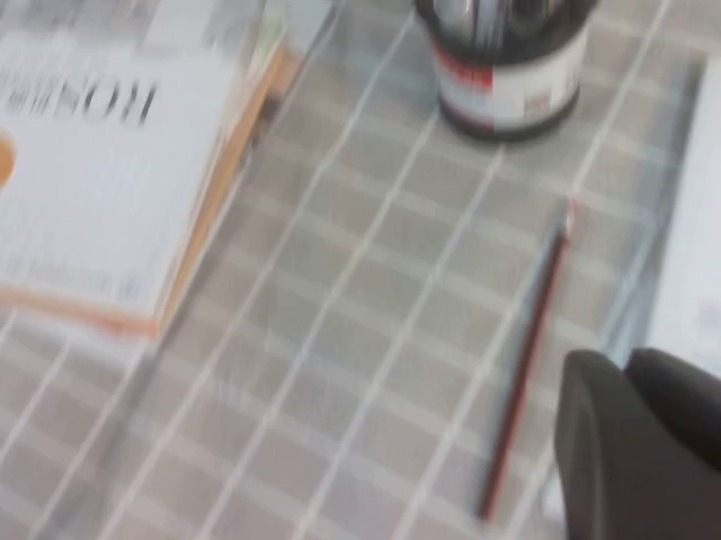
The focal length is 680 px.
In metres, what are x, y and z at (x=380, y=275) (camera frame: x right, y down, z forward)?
(0.017, -0.002, 0.400)

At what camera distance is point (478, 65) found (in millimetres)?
335

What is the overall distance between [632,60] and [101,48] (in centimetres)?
33.3

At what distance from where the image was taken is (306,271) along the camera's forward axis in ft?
1.35

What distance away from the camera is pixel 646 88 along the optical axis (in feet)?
1.31

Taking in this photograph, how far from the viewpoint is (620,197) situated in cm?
38.4

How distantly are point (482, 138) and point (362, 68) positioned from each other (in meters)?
0.10

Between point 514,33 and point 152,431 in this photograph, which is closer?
point 514,33

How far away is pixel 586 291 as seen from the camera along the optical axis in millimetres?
371

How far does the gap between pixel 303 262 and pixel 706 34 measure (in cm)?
27.4

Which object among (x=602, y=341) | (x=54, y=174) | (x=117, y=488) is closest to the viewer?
(x=602, y=341)

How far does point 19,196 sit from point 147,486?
19.6 centimetres

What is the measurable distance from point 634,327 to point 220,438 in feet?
0.77

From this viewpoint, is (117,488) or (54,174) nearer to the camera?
(117,488)

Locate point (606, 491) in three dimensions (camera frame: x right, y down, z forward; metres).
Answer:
(0.027, 0.022, 0.072)

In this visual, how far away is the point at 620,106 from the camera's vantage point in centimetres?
40.1

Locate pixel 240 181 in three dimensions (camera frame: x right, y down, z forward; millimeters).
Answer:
(-72, -63, 441)

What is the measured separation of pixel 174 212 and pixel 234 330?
0.08 metres

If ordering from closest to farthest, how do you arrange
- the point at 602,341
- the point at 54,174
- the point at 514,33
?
1. the point at 514,33
2. the point at 602,341
3. the point at 54,174

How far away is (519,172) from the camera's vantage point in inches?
15.81

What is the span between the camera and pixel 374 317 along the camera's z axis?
392 millimetres

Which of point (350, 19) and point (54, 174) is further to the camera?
point (350, 19)

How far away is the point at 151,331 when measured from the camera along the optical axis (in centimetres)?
38.8
